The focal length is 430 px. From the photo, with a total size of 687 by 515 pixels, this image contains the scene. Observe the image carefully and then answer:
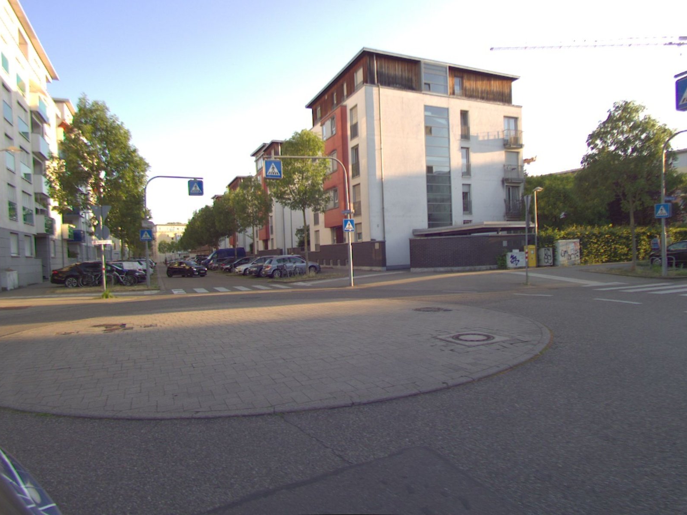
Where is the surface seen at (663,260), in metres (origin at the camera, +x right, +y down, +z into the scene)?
(15.78, 0.16, 20.82)

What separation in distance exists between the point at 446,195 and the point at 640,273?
14.9m

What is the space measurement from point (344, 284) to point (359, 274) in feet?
17.3

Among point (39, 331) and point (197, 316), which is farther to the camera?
point (197, 316)

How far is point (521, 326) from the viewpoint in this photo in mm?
7643

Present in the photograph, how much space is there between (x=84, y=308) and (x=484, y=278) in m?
16.2

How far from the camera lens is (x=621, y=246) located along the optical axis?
88.9 feet

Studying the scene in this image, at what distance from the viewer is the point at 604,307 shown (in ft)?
33.6

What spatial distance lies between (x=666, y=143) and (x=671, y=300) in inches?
434

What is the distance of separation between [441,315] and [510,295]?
588cm

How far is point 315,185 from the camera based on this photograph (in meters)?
24.3

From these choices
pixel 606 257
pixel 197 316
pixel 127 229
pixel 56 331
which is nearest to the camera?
pixel 56 331

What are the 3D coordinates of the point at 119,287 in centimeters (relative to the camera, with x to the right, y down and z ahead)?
(-1217, 159, 2360)

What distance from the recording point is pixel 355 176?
31.5 m

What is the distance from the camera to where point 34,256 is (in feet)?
99.7

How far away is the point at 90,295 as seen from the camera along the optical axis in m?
19.3

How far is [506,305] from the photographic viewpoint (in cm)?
1123

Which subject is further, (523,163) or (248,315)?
(523,163)

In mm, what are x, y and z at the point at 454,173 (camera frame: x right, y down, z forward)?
(8467, -6194, 32253)

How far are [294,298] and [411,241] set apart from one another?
57.0ft

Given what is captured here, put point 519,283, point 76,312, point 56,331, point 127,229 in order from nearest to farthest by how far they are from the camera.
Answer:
point 56,331 → point 76,312 → point 519,283 → point 127,229

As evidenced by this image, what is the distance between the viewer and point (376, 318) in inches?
364

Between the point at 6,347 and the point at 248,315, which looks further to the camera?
the point at 248,315
